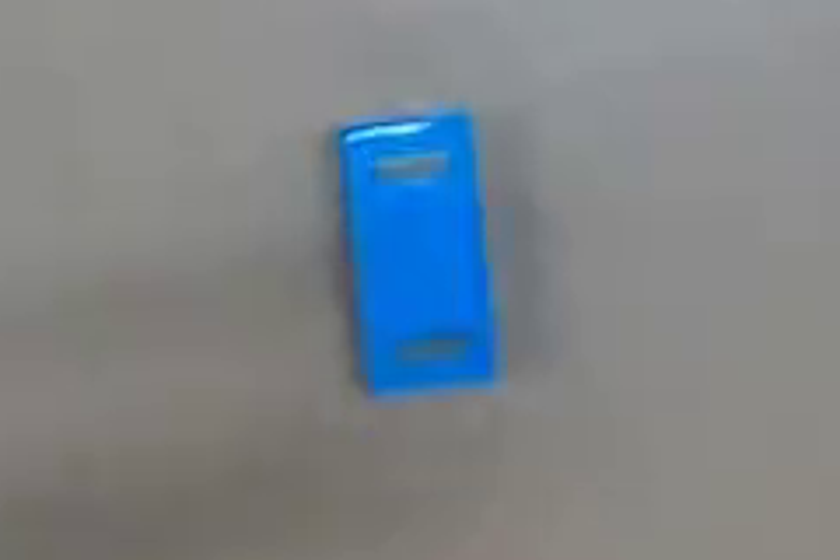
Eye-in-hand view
object length the blue eraser - 10.8 centimeters
the blue eraser width (real) - 5.4 centimeters
range to the blue eraser - 53.6 centimeters
